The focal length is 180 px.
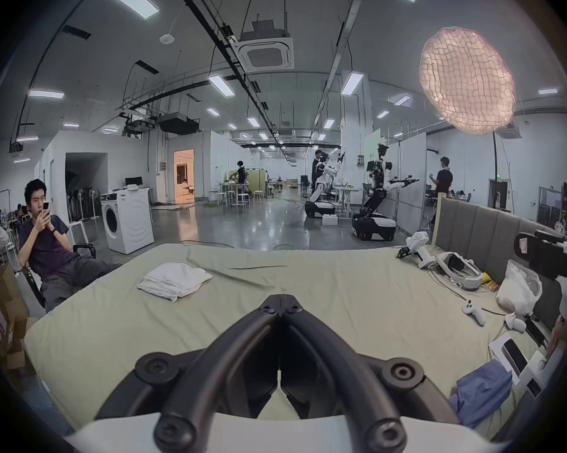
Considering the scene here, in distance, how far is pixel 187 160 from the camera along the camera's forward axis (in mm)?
6367

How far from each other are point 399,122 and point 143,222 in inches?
340.46

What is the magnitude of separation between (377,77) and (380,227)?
224.07 inches

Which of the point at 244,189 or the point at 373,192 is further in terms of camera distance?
the point at 244,189

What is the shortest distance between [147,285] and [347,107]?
671.0 centimetres

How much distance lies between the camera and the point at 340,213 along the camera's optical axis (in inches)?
164.59

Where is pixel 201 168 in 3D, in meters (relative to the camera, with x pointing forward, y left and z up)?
(6.276, 3.229, 2.267)

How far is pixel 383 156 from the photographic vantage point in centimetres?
241.2

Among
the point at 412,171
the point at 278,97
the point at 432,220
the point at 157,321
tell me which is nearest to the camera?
the point at 157,321

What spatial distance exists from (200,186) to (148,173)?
2331 mm

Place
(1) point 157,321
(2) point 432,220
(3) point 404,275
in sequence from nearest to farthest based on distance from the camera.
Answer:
1. (1) point 157,321
2. (3) point 404,275
3. (2) point 432,220

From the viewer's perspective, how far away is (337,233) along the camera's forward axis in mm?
2969

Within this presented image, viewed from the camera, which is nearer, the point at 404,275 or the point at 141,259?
the point at 404,275

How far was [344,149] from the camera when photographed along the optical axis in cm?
538.1

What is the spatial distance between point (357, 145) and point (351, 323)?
606.4cm

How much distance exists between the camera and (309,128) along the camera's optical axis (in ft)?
22.203

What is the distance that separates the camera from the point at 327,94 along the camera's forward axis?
488.6cm

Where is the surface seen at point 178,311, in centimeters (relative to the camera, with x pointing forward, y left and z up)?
(47.2, 34.0, -28.0)

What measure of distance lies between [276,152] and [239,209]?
3135mm

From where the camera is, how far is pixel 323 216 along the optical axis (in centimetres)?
357.9

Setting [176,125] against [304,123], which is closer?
[176,125]

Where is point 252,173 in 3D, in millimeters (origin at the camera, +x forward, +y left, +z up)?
(6438, 1166, 2008)

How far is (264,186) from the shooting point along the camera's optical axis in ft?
21.305
